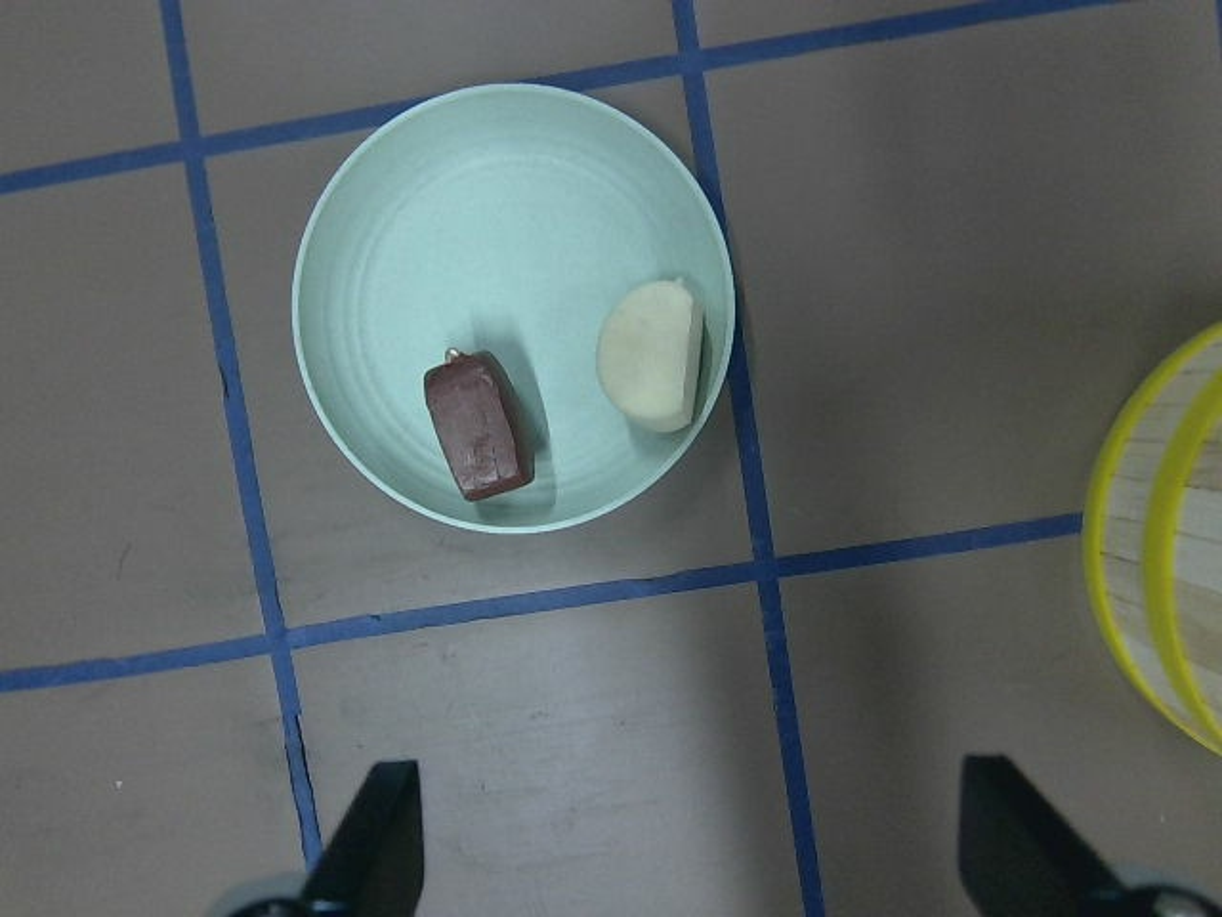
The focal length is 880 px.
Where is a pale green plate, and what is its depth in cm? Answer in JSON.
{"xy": [493, 220], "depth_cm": 41.8}
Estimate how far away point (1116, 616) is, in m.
0.391
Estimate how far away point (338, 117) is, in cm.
42.1
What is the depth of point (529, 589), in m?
0.430
